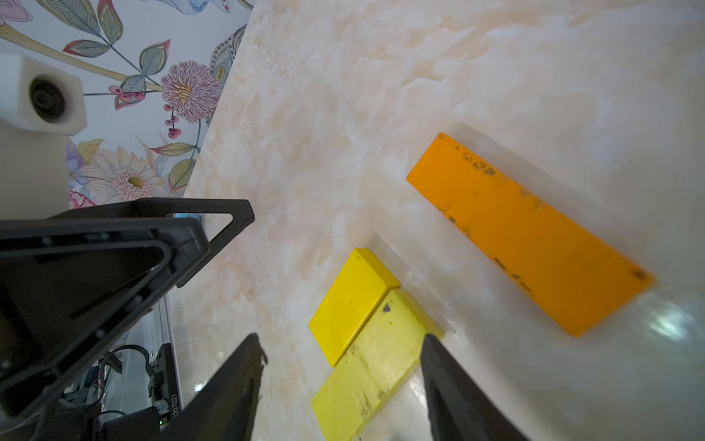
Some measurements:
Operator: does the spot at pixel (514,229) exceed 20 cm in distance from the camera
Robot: No.
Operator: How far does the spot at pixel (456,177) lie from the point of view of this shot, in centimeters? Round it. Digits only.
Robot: 11
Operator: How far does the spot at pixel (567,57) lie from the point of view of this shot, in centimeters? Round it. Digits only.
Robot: 11
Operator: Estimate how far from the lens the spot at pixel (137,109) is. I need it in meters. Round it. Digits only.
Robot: 0.40
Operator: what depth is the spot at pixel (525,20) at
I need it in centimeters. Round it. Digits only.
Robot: 12
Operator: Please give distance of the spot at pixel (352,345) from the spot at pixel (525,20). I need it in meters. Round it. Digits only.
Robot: 0.18
